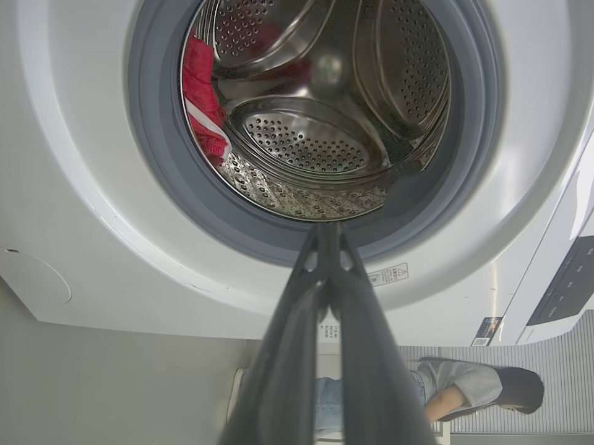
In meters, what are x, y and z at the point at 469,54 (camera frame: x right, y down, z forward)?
(0.141, -0.139, 0.230)

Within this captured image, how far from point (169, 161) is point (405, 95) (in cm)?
47.8

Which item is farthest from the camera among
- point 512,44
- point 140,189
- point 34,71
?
point 140,189

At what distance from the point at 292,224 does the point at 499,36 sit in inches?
12.14

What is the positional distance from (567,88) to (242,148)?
607 mm

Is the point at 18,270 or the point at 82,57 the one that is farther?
the point at 18,270

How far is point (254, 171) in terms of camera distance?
708 millimetres

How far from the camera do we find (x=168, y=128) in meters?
0.338

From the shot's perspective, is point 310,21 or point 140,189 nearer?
point 140,189

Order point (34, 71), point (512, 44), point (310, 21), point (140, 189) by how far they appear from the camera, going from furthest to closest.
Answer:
1. point (310, 21)
2. point (140, 189)
3. point (34, 71)
4. point (512, 44)

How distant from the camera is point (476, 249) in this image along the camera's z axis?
0.331 metres

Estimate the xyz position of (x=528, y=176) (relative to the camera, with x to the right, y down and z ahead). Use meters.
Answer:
(0.229, -0.046, 0.275)

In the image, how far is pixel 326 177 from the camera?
0.759 m

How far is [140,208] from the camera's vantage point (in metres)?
0.377

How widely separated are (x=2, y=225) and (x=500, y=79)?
1.878 ft

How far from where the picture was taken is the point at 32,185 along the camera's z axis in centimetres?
35.4

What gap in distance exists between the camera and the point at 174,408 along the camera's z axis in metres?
0.993

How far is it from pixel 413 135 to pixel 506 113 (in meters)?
0.398

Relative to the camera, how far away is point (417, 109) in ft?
1.963

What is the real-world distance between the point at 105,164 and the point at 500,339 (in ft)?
1.792

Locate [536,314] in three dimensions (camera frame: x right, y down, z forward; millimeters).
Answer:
(322, 126, 374)

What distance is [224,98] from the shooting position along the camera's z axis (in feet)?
2.219

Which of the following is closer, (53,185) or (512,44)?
(512,44)
